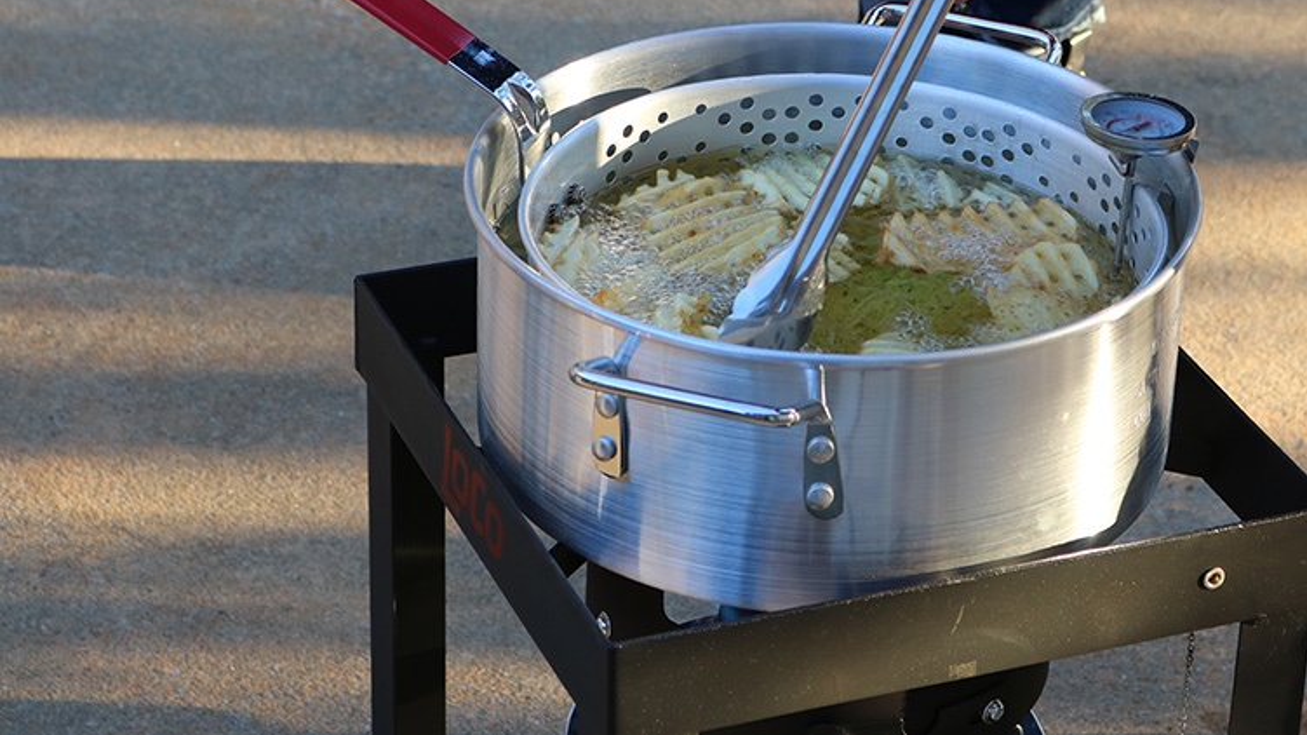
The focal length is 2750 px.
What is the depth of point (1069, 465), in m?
1.16
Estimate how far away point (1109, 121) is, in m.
1.25
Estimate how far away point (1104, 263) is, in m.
1.30
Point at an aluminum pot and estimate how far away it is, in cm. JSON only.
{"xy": [825, 420], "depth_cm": 108.6}
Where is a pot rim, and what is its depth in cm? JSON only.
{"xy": [754, 354], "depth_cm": 107.2}
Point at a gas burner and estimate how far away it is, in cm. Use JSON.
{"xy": [777, 654], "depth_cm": 113.9}
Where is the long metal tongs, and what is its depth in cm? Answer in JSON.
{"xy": [844, 176], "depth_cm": 115.5}
